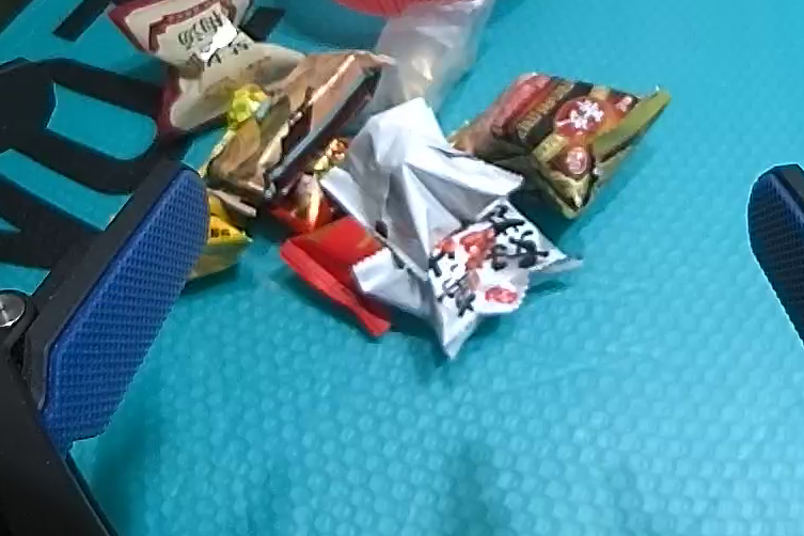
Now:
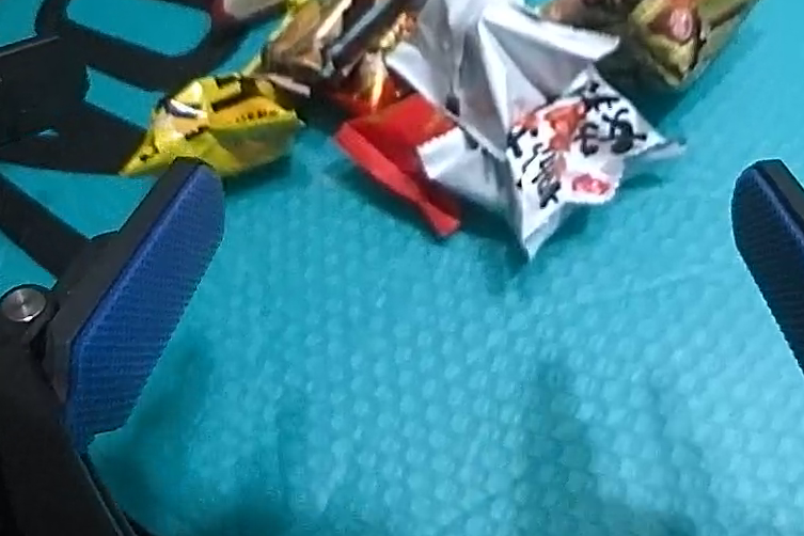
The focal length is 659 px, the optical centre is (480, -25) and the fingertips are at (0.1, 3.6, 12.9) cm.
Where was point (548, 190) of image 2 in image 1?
[464, 302]
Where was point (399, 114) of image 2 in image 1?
[334, 235]
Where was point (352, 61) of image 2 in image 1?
[291, 181]
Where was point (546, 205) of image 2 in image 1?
[463, 315]
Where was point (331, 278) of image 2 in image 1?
[281, 370]
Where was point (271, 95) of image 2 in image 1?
[221, 213]
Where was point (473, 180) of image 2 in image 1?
[400, 294]
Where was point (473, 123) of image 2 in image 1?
[399, 245]
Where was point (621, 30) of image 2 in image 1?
[526, 163]
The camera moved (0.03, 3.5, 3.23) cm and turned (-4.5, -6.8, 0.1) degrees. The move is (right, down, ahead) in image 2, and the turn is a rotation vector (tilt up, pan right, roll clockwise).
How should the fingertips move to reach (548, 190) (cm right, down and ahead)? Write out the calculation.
In image 1: (464, 302)
Lens distortion: too large to triangulate
Depth ≈ 19.3 cm
Right of the camera ≈ 2.1 cm
Down from the camera ≈ 6.6 cm
From the fingertips = (right, down, depth) - fingertips = (2.1, 6.6, 19.3) - (0.1, 3.6, 12.9) = (2.0, 3.0, 6.4) cm
Between the fingers? no
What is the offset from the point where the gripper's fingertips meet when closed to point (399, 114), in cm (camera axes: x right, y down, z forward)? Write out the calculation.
In image 1: (334, 235)
Lens distortion: too large to triangulate
Depth ≈ 22.3 cm
Right of the camera = (x - centre x) * depth / focal length = (399 - 480) * 22.3 / 659 = -2.7 cm
Down from the camera = (y - centre y) * depth / focal length = (114 - (-25)) * 22.3 / 659 = 4.7 cm
From the fingertips = (right, down, depth) - fingertips = (-2.7, 4.7, 22.3) - (0.1, 3.6, 12.9) = (-2.8, 1.1, 9.4) cm
Between the fingers? no
